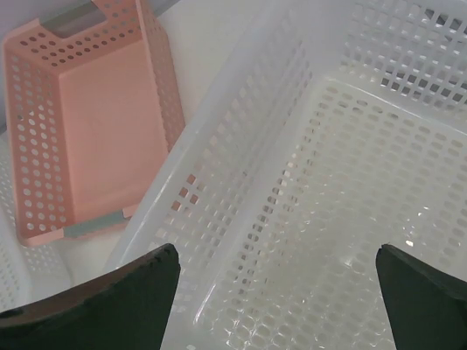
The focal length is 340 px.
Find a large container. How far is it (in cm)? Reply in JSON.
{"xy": [96, 120], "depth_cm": 49.4}
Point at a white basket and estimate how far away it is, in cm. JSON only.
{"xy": [362, 124], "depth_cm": 37.4}
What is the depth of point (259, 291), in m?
0.37
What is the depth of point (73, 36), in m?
0.46
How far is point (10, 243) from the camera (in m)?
0.39
